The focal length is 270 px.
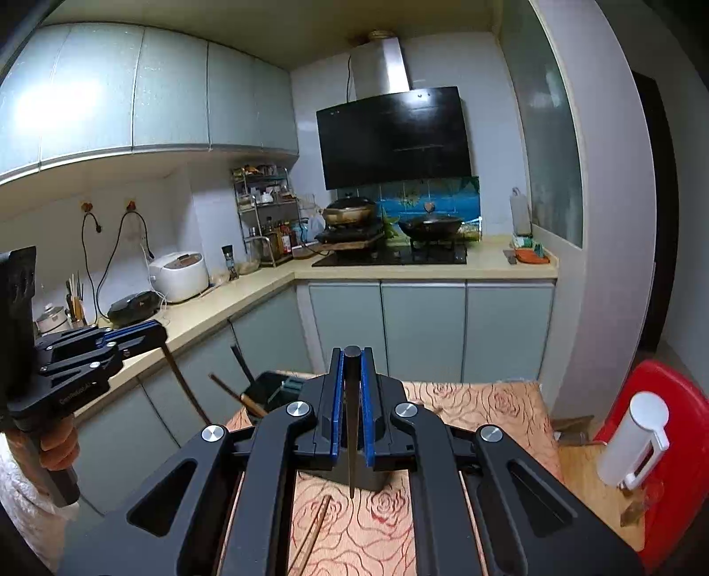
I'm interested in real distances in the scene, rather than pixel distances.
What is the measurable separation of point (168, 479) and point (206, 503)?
0.042 feet

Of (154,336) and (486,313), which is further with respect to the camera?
(486,313)

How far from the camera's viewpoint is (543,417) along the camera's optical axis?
389 mm

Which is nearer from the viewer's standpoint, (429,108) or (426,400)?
(426,400)

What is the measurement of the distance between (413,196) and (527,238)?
0.699 m

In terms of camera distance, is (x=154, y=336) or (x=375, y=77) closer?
(x=154, y=336)

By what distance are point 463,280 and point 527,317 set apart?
327 mm

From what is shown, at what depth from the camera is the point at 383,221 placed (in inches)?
64.13

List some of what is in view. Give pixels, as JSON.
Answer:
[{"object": "black utensil holder", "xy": [270, 392]}, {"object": "loose chopstick", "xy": [312, 535]}, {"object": "dark chopstick", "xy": [353, 425]}]

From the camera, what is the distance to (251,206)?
140.8 cm

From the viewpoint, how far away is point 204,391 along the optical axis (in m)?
0.820

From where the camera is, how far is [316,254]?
64.59 inches

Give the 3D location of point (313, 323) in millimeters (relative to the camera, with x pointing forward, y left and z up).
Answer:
(1392, 199, -168)

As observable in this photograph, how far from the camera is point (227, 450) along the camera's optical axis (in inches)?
2.42

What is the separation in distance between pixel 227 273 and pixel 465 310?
3.788 feet

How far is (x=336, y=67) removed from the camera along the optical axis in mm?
1336

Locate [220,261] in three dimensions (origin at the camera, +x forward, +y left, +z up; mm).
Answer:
(1331, 704, 157)

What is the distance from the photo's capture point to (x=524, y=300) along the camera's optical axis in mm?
942
